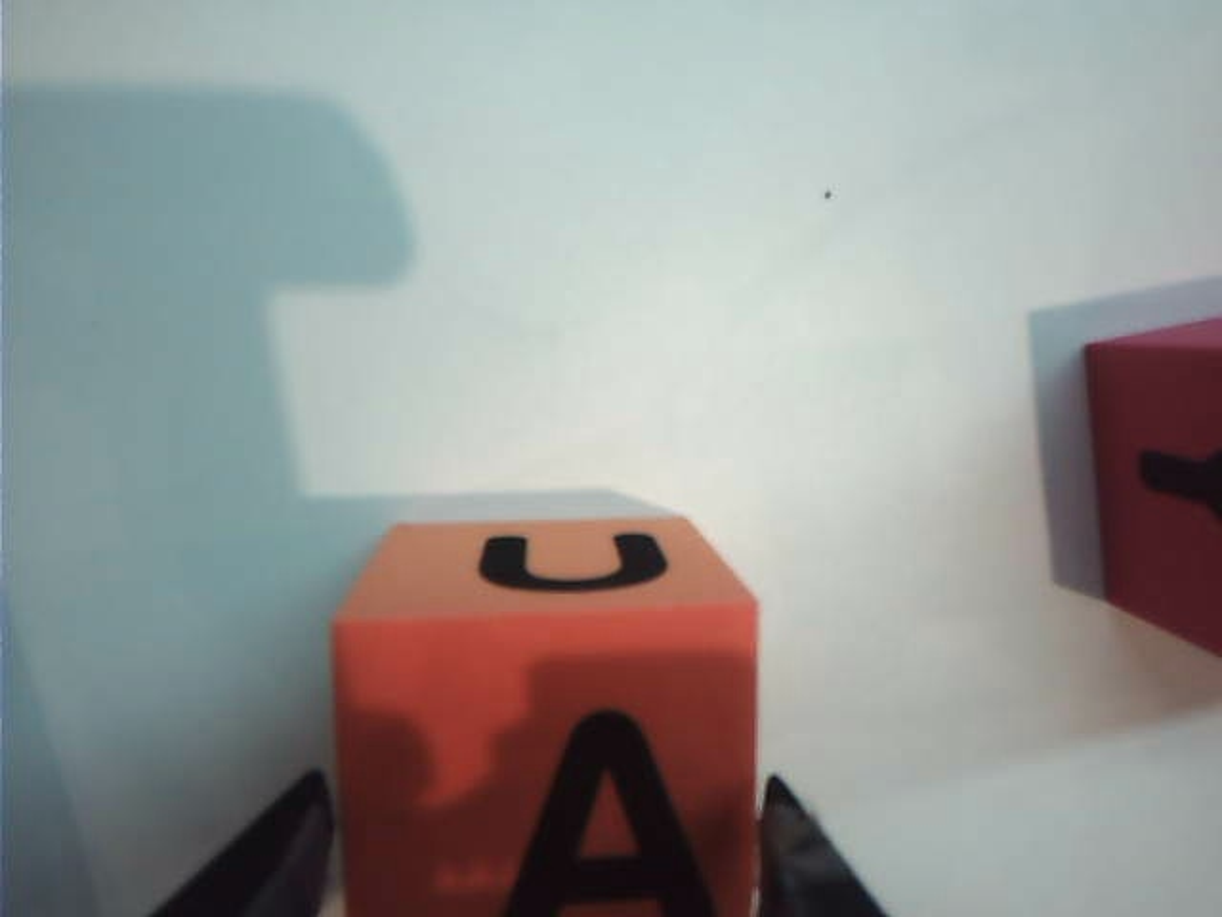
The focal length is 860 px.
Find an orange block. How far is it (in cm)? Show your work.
Pixel: (545, 679)
Edges: (337, 717), (755, 717)
Apparent size = 755 - 337 = 418 px
Physical size ≈ 5.2 cm
Distance = focal length × physical size / apparent size = 860 × 5.2 / 418 = 10.7 cm
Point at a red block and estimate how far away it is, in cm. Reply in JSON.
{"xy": [1156, 383], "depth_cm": 14.5}
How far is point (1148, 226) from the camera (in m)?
0.161
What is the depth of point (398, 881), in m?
0.104
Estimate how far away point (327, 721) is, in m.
0.156
